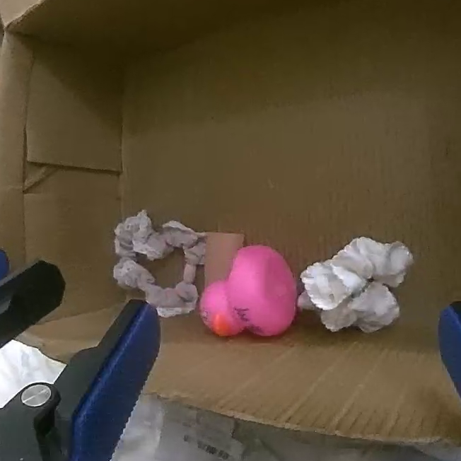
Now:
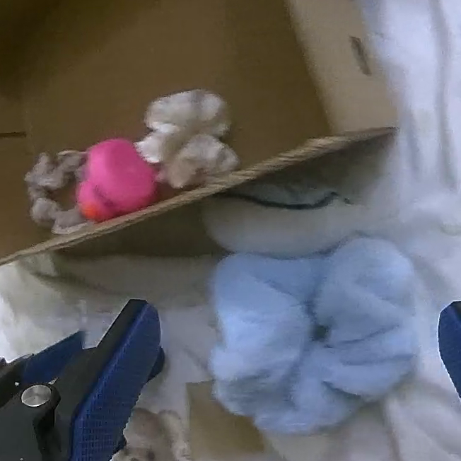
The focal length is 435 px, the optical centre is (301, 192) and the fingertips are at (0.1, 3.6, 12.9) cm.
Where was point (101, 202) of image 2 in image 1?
[238, 322]
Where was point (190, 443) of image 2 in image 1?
out of view
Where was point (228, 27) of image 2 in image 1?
[427, 163]
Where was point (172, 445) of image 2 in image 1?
out of view
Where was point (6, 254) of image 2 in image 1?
[74, 314]
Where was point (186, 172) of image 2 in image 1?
[347, 319]
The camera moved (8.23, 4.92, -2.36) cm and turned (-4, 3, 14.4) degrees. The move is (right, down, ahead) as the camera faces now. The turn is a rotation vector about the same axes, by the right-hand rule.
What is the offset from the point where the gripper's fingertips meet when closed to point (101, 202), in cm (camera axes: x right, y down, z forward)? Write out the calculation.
Same point in image 1: (238, 322)
Lens distortion: too large to triangulate
Estimated depth: about 22.1 cm
Right of the camera: about -11.0 cm
Down from the camera: about 0.5 cm
From the fingertips = (right, down, depth) - fingertips = (-11.0, 0.5, 22.1) - (0.1, 3.6, 12.9) = (-11.1, -3.1, 9.2) cm
Between the fingers? no
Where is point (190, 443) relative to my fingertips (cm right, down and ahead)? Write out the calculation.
Same point in image 1: out of view, so can't triangulate
Estimated depth: about 19.3 cm
Right of the camera: about -5.7 cm
Down from the camera: about 13.0 cm
From the fingertips = (right, down, depth) - fingertips = (-5.7, 13.0, 19.3) - (0.1, 3.6, 12.9) = (-5.8, 9.4, 6.4) cm
Between the fingers? no
